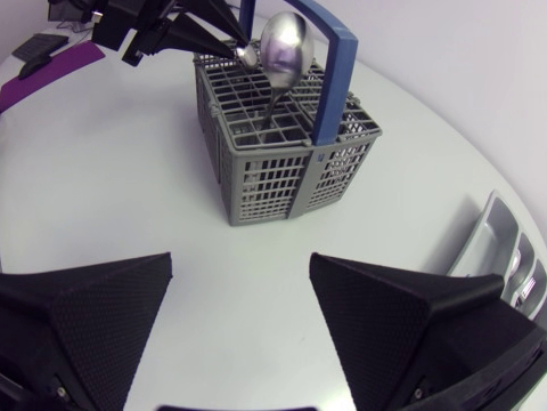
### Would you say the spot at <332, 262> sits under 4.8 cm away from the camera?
No.

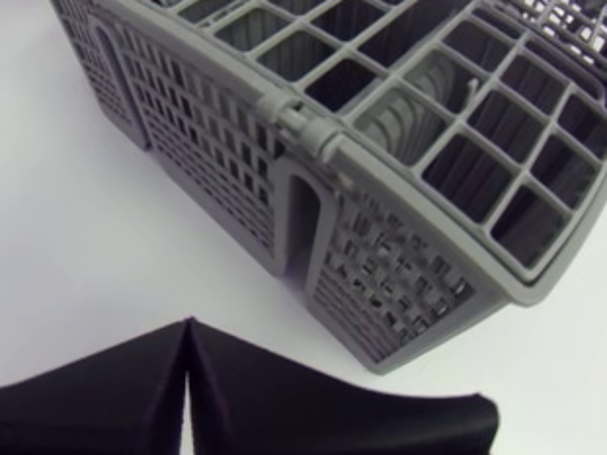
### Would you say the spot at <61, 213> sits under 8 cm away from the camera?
No.

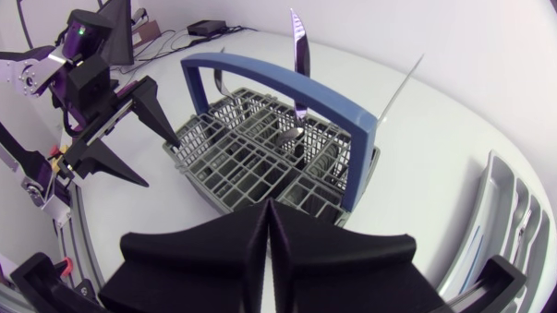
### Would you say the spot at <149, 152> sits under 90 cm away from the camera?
Yes.

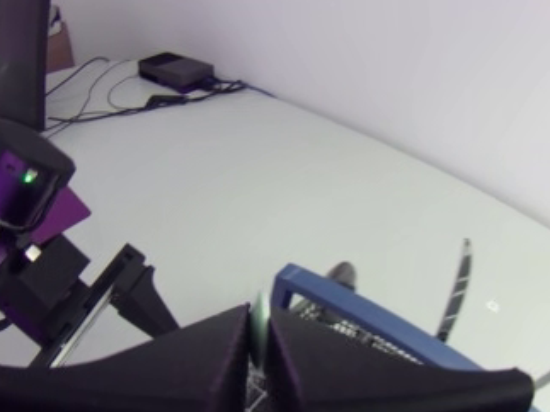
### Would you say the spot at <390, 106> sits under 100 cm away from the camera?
Yes.

